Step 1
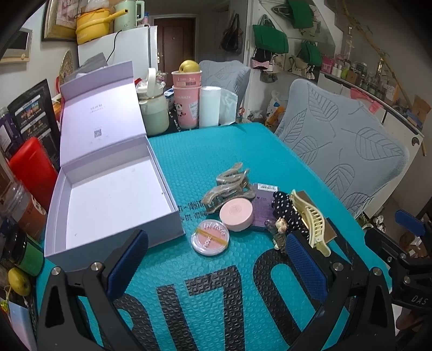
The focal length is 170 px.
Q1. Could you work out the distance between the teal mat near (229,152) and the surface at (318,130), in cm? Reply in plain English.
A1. Measured point to point, the teal mat near (229,152) and the surface at (318,130) are 28.4cm apart.

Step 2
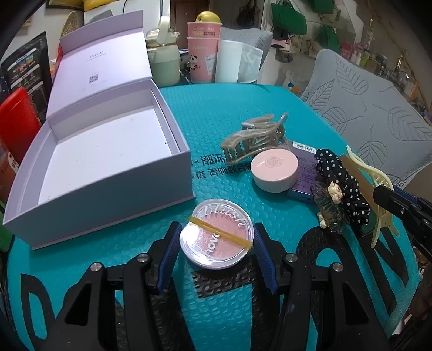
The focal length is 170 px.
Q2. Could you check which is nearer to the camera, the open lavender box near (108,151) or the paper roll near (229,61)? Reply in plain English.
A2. Of the open lavender box near (108,151) and the paper roll near (229,61), the shallower in depth is the open lavender box.

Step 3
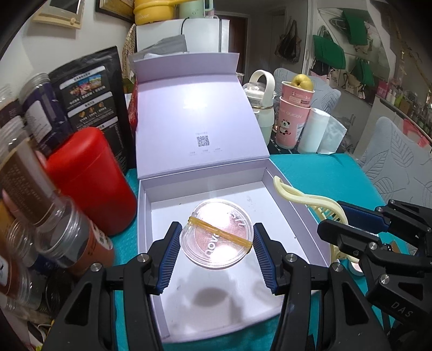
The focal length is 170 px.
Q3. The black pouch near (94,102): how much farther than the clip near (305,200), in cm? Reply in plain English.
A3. How much farther the black pouch near (94,102) is than the clip near (305,200) from the camera: 8.4cm.

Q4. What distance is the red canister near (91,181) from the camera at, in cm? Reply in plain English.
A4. Measured from the camera, the red canister near (91,181) is 16.0cm away.

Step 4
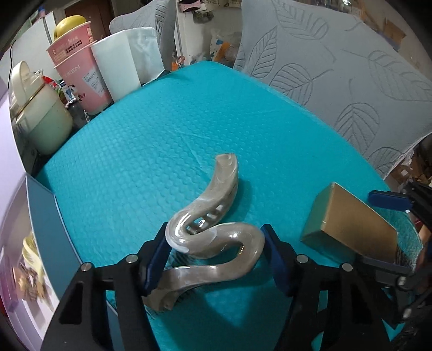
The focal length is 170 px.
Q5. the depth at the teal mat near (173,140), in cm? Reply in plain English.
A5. The teal mat near (173,140) sits 17.0cm from the camera.

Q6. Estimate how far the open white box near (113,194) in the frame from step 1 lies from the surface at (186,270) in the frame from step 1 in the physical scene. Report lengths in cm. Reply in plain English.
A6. Taking depth into account, the surface at (186,270) in the frame from step 1 and the open white box near (113,194) in the frame from step 1 are 20.2cm apart.

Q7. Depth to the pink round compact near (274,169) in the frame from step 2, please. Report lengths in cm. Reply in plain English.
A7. The depth at the pink round compact near (274,169) in the frame from step 2 is 15.2cm.

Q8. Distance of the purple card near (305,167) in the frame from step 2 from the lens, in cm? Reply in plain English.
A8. The purple card near (305,167) in the frame from step 2 has a depth from the camera of 17.7cm.

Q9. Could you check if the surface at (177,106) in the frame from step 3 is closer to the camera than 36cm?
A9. yes

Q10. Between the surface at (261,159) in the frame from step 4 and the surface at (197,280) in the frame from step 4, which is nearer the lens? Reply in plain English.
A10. Comparing the surface at (197,280) in the frame from step 4 with the surface at (261,159) in the frame from step 4, the nearer to the camera is the surface at (197,280) in the frame from step 4.

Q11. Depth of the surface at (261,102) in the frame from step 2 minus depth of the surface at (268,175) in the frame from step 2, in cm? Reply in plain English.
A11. Relative to the camera, the surface at (261,102) in the frame from step 2 is deeper than the surface at (268,175) in the frame from step 2 by 15.1cm.

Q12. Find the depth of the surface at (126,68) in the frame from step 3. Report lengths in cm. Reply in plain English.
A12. As far as I can tell, the surface at (126,68) in the frame from step 3 is 38.3cm from the camera.

